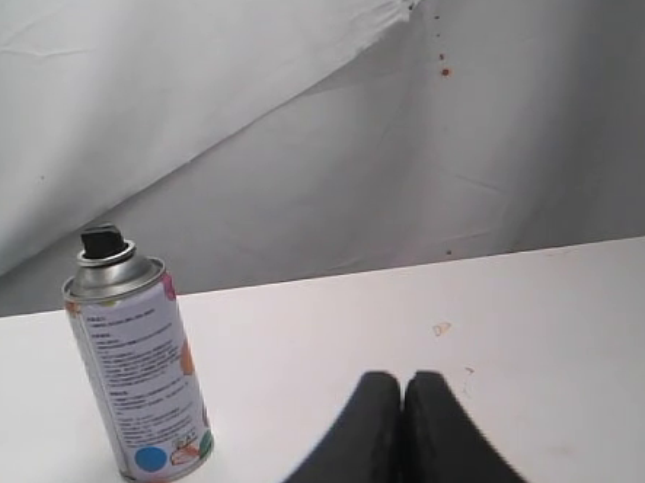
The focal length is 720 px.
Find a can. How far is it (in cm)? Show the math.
Location: (120, 297)
Edge pixels: (95, 225), (178, 477)
Size in pixels = √((178 − 95)² + (477 − 225)²) = 265 px
True size ≈ 16.2 cm
Distance = focal length × true size ÷ size in pixels = 720 × 16.2 ÷ 265 = 44.0 cm
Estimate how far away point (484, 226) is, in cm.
101.0
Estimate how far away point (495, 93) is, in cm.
94.0
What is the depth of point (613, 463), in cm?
41.6
